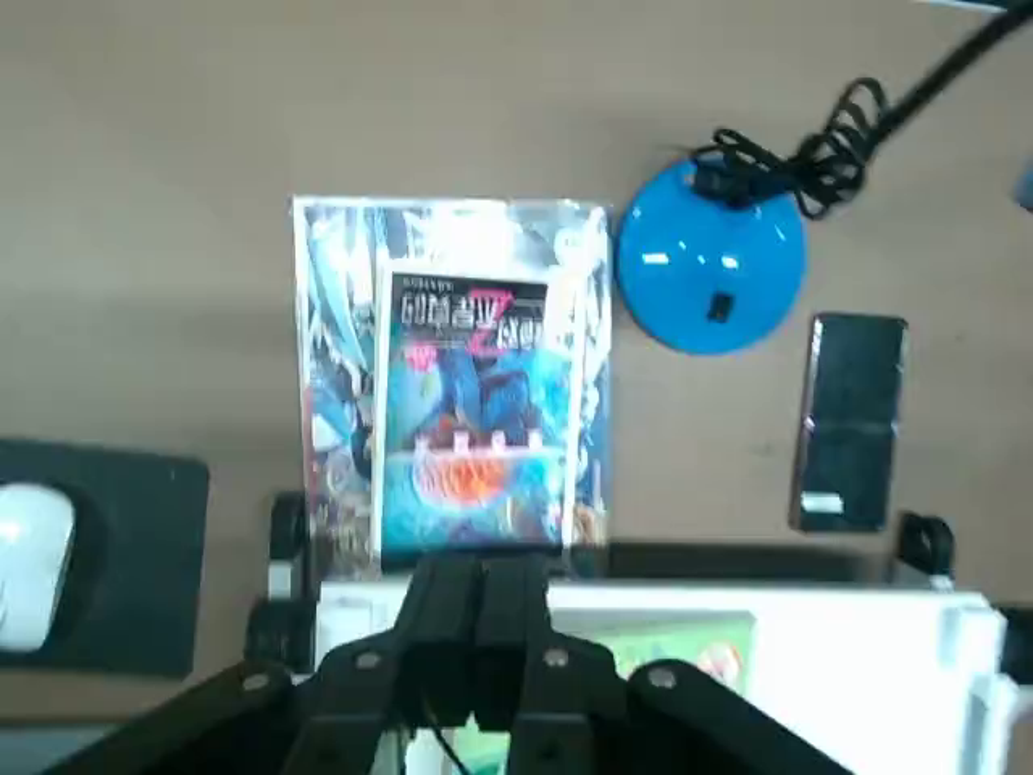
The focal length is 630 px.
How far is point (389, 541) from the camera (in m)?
0.408
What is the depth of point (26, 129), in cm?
39.4
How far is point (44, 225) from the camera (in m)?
0.401
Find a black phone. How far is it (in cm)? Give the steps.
Position in the image: (856, 356)
Edges: (836, 530), (861, 315)
Size in pixels = √((861 − 836)² + (530 − 315)²) = 216 px
Physical size ≈ 16.4 cm
Distance from the camera = focal length × physical size / size in pixels = 630 × 16.4 / 216 = 47.8 cm
